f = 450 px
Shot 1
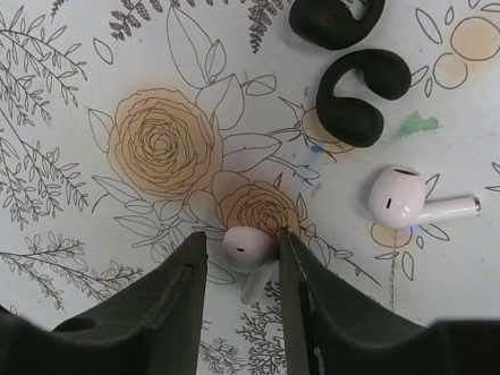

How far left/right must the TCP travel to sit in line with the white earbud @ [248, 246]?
2 mm to the right
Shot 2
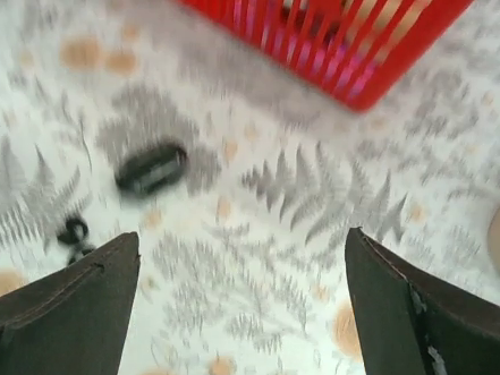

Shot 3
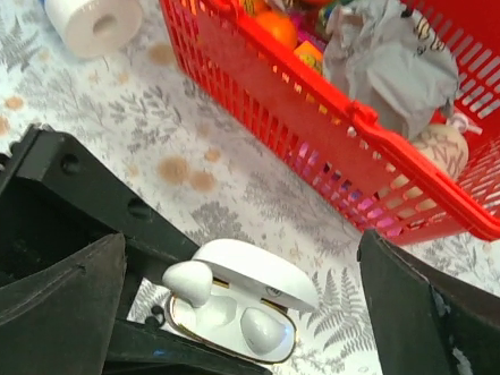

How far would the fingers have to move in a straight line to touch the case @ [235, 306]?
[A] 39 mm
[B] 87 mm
A
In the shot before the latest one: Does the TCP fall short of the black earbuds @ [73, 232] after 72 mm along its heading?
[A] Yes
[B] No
A
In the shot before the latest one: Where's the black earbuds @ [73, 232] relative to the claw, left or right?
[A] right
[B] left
B
